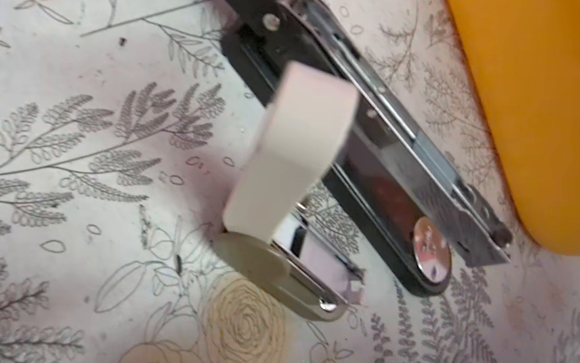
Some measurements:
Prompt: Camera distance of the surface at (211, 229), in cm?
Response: About 15.5 centimeters.

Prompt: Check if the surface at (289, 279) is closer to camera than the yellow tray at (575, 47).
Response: Yes.

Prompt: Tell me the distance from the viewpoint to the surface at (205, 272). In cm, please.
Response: About 14.9 centimeters.

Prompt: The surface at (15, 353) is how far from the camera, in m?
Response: About 0.101 meters.

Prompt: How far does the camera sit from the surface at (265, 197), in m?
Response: About 0.115 meters.

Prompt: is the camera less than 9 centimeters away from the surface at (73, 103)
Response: No.

